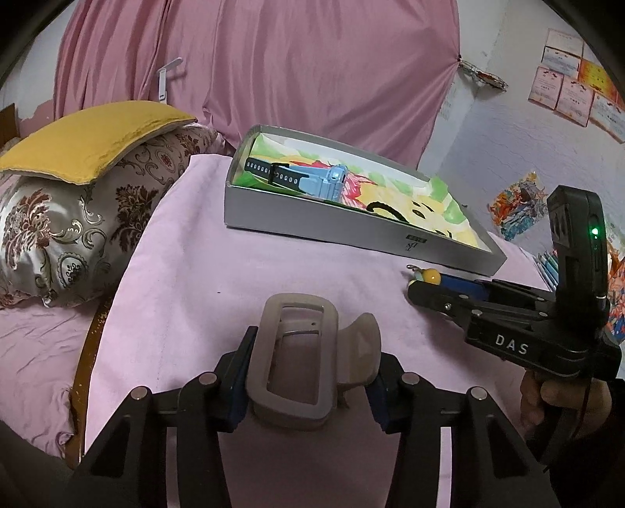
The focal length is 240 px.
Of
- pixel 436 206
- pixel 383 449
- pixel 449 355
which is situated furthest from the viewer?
pixel 436 206

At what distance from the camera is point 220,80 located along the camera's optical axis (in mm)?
889

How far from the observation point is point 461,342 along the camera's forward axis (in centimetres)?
16.9

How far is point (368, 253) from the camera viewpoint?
0.209 meters

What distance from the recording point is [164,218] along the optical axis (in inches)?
6.40

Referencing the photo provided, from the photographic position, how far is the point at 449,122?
3.683ft

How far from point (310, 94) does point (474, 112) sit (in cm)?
105.7

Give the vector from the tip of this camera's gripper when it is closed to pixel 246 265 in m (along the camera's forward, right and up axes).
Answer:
(0.031, -0.042, 0.040)

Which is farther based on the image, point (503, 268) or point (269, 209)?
point (503, 268)

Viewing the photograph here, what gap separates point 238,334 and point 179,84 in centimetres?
142.3

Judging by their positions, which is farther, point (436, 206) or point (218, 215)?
point (436, 206)

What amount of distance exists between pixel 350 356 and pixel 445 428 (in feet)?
0.325

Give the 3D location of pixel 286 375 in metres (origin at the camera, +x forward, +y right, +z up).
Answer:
(0.103, -0.010, -0.047)

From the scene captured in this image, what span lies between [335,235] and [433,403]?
0.154 meters

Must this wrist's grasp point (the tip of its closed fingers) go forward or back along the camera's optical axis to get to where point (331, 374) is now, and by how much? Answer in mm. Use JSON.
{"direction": "back", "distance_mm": 43}

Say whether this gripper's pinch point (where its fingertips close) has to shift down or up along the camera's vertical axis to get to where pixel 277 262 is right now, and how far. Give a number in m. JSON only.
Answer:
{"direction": "up", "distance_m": 0.042}

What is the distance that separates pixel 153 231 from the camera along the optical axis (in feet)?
0.498

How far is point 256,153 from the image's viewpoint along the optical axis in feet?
0.980

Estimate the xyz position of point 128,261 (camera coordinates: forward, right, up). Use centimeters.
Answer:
(41.1, -38.7, 2.3)

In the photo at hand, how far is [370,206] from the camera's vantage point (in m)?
0.271

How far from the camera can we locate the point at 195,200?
189 mm

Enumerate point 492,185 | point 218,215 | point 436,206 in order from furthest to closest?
1. point 492,185
2. point 436,206
3. point 218,215

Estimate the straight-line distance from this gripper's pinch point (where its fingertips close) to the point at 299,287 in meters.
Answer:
0.039

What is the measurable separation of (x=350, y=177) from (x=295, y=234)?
19.0 centimetres

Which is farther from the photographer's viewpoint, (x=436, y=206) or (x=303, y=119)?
(x=303, y=119)

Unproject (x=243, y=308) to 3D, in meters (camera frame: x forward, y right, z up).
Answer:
(0.137, -0.038, -0.021)

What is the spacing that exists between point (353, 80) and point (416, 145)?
21.87 inches
